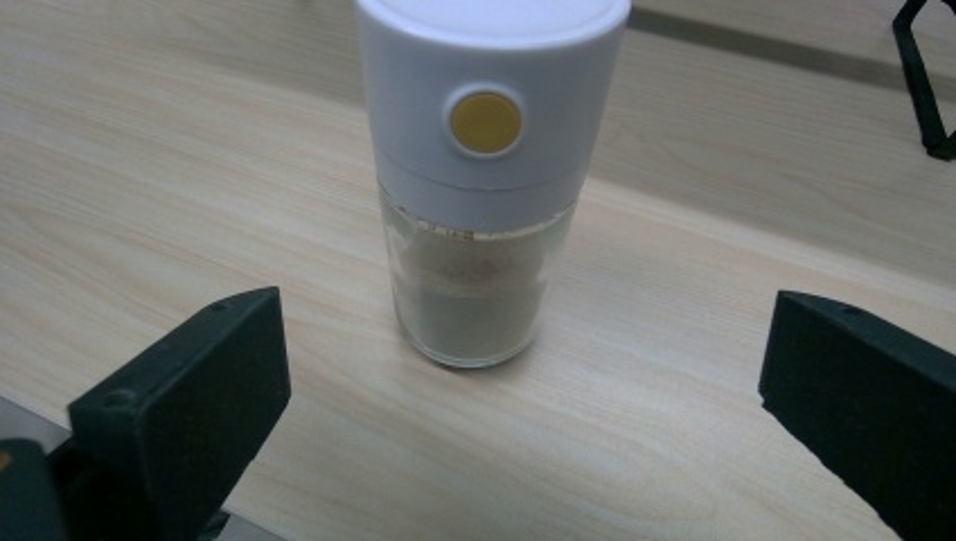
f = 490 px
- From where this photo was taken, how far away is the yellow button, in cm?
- Around 9.7cm.
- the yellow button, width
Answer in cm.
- Around 1.3cm.
